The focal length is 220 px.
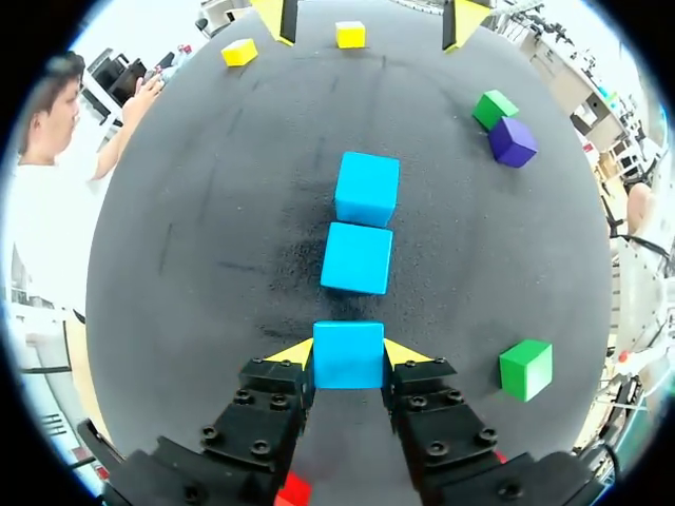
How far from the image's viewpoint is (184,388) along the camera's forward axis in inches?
4.44

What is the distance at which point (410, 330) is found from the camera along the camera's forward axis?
12.4cm

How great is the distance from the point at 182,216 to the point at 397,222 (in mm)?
160

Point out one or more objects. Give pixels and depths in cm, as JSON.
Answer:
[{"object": "held blue cube", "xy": [348, 364], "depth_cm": 8.9}]

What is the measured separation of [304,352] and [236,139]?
169mm

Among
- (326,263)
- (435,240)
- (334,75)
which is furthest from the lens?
(334,75)

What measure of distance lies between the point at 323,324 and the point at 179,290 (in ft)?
0.382

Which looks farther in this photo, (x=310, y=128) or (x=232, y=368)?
(x=310, y=128)

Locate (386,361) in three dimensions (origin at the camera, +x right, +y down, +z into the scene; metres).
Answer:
(0.017, 0.045, 0.089)

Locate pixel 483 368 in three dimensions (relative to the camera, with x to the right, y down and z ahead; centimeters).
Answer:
(9.3, 7.6, 11.8)

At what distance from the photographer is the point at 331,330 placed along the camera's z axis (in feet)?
0.305

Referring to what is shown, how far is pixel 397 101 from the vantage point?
0.510 ft

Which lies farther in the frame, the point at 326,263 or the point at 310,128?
the point at 310,128

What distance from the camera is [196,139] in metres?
0.151

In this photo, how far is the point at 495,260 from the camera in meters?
0.131

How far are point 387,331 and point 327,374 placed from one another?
49 millimetres

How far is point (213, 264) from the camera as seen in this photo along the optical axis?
13.1 centimetres

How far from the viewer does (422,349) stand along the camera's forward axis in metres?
0.122
